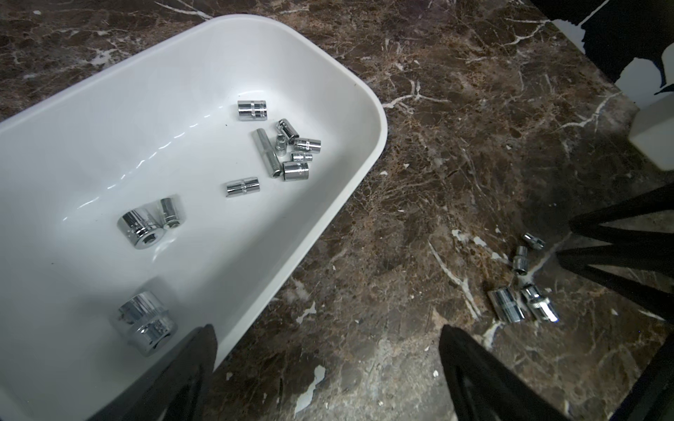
the storage box seen at 364,108 → the point at 96,209 length - 212 millimeters
viewer distance to the storage box seen at 364,108 - 190 millimeters
depth reading for the point at 462,313 - 201 millimeters
farther object (the point at 96,209 | the point at 133,376) - The point at 96,209
